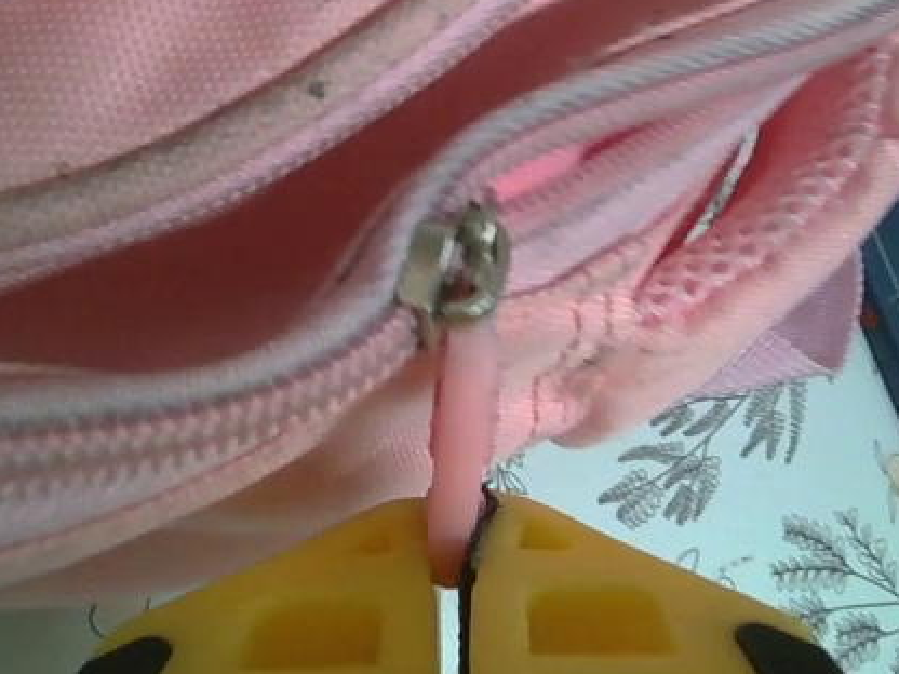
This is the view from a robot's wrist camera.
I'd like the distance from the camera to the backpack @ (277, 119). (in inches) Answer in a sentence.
The estimated depth of the backpack @ (277, 119) from the camera is 3.0 in.
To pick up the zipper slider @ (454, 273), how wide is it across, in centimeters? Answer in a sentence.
From the image, the width of the zipper slider @ (454, 273) is estimated at 1.3 cm.
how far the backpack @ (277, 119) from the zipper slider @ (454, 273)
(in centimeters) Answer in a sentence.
The straight-line distance between the backpack @ (277, 119) and the zipper slider @ (454, 273) is 2.2 cm.
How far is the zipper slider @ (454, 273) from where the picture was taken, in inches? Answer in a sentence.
The depth of the zipper slider @ (454, 273) is 3.2 in.
